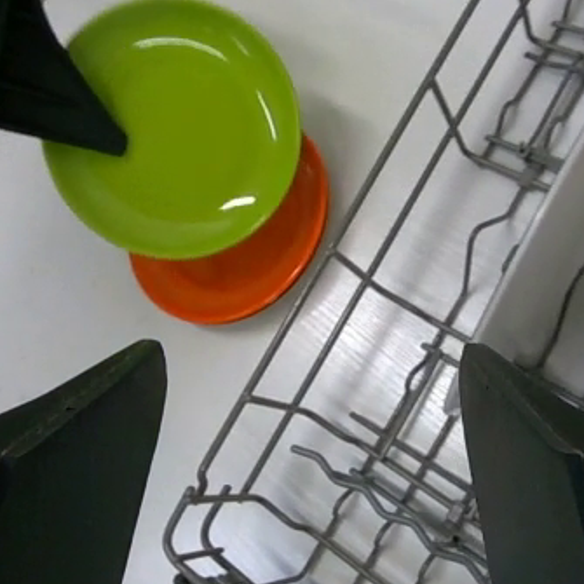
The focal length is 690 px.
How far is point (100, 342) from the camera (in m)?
0.491
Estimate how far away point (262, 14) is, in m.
0.517
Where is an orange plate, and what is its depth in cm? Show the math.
Pixel: (229, 285)
Edges: (161, 307), (326, 193)
Size in the image = √((326 - 161)² + (307 - 193)²) = 201 px
Physical size ≈ 13.3 cm
Distance from the camera = focal length × physical size / size in the image = 690 × 13.3 / 201 = 45.7 cm
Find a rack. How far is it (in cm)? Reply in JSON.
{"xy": [326, 523], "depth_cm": 39.7}
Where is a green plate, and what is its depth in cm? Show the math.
Pixel: (199, 91)
Edges: (146, 255), (208, 3)
Size in the image = √((208 - 146)² + (255 - 3)²) = 260 px
Physical size ≈ 14.9 cm
Distance from the camera = focal length × physical size / size in the image = 690 × 14.9 / 260 = 39.5 cm
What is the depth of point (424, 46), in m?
0.458
